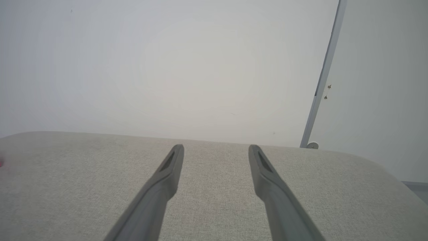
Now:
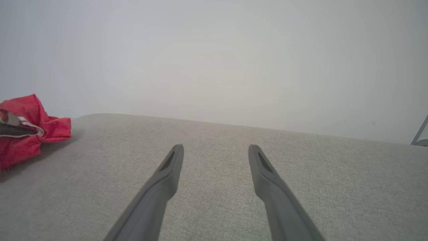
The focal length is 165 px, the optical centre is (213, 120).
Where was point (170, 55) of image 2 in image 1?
[112, 77]
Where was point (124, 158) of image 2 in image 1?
[64, 171]
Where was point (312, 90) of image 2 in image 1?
[230, 109]
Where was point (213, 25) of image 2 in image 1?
[151, 56]
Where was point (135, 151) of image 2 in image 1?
[75, 165]
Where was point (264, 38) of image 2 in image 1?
[193, 70]
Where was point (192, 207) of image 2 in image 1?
[123, 199]
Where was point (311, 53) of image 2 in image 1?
[227, 82]
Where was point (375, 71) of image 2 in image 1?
[269, 96]
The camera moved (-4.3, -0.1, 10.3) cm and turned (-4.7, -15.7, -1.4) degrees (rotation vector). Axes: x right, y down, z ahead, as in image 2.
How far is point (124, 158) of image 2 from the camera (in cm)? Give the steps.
Same point in image 1: (64, 171)
Lens distortion: too large to triangulate
Depth by eye ≈ 27.9 cm
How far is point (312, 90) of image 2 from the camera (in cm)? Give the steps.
Same point in image 1: (230, 109)
Lens distortion: small
With the camera's turn undone = (230, 109) rotated by (4.7, 15.7, 1.4) degrees = (279, 95)
Parallax in x = 279 − 312 = -33 px
Pixels from centre = 279 − 213 = 66 px
Depth = (focal length × move right − pixels from centre × move ahead) / parallax = (165 × (-4.3) − 66 × 10.3) / (-33) = (-709.5 − 679.8) / (-33) = -1389.3 / (-33) = 42.1 cm
